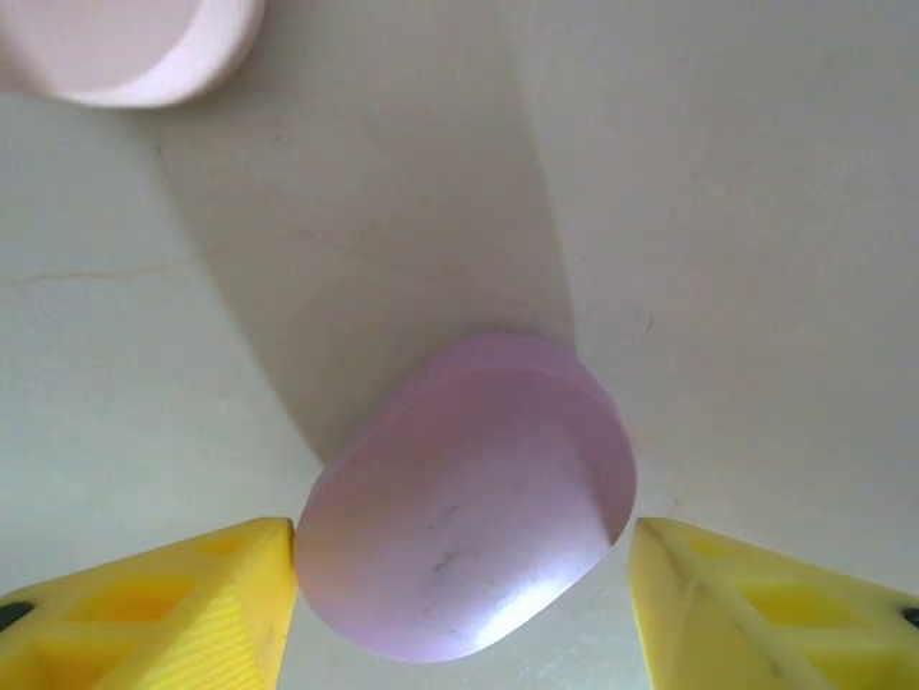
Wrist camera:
distance, fingertips to the pale pink oval case located at (483, 489):
1.8 centimeters
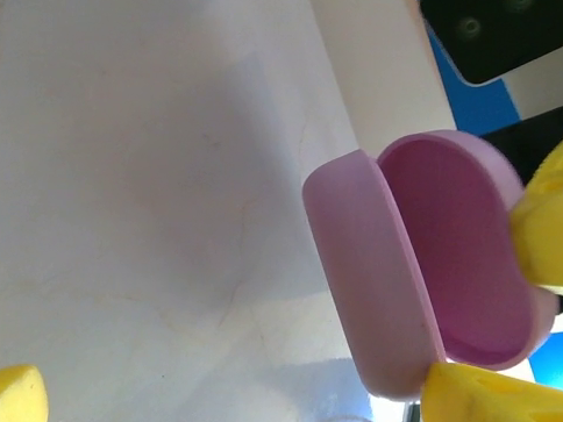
distance, fingertips to the pale pink oval case located at (419, 214):
6.2 centimeters
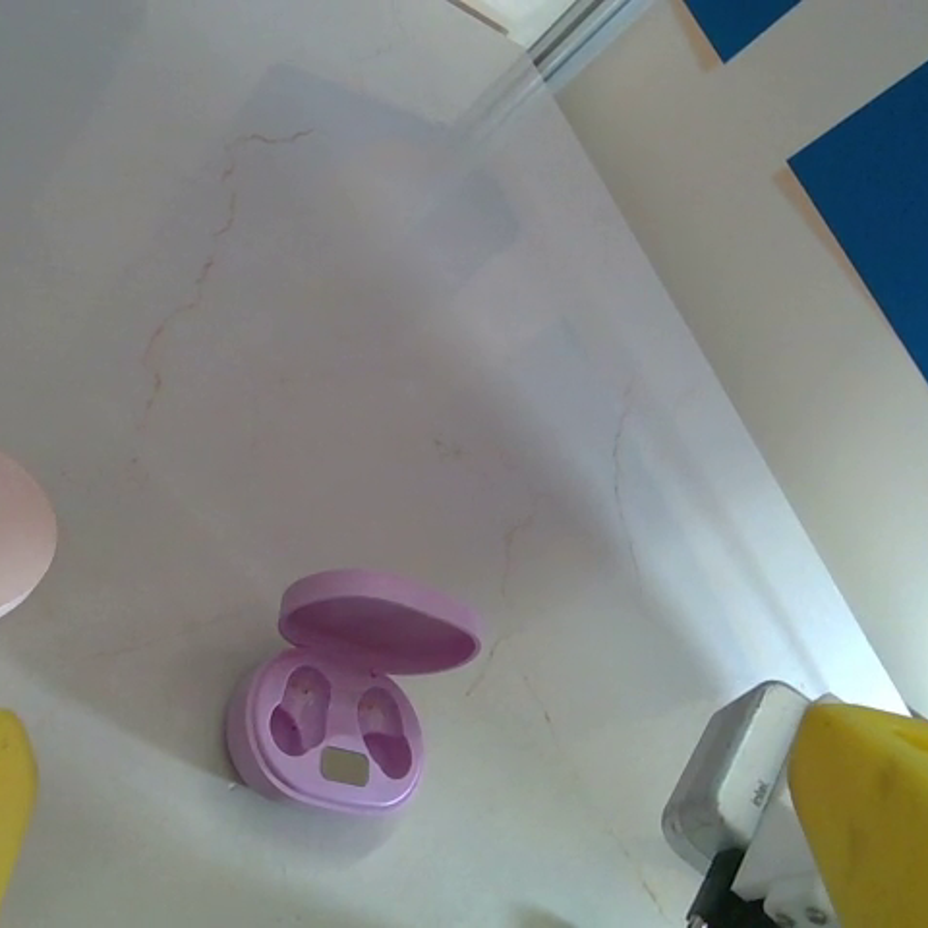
distance, fingertips to the light purple oval charging case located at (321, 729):
11.5 centimeters
